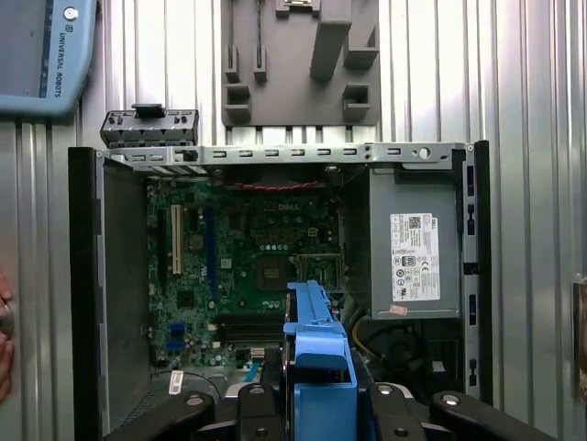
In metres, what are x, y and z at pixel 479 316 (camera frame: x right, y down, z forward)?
(0.161, 0.079, 0.312)

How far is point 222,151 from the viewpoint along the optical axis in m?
0.305

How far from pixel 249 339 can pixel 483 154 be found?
0.334 metres

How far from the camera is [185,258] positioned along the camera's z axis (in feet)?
1.500

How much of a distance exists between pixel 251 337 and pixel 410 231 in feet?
0.811

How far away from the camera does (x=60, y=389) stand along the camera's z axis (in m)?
0.477

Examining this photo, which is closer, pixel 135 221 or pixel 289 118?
pixel 135 221

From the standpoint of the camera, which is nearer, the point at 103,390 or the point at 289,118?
the point at 103,390

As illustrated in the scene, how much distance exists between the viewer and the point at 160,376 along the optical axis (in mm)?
462

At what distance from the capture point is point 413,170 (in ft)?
1.018

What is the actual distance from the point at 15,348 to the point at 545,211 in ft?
2.405

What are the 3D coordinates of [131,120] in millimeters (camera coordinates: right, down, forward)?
(-156, -101, 348)

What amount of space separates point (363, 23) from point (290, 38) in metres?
0.099

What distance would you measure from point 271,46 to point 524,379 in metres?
0.557

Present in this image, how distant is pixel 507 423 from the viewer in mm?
94

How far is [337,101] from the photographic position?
47.5 centimetres

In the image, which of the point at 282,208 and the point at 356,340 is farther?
the point at 282,208

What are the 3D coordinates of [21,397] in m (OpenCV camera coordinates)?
(-0.361, 0.228, 0.476)

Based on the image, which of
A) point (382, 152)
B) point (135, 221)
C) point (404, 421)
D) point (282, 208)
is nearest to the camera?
point (404, 421)

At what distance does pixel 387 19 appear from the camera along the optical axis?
1.589ft

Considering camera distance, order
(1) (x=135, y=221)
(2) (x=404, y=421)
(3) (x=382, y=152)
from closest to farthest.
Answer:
(2) (x=404, y=421), (3) (x=382, y=152), (1) (x=135, y=221)

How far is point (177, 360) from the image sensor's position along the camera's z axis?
45.7cm

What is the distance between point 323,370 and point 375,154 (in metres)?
0.222
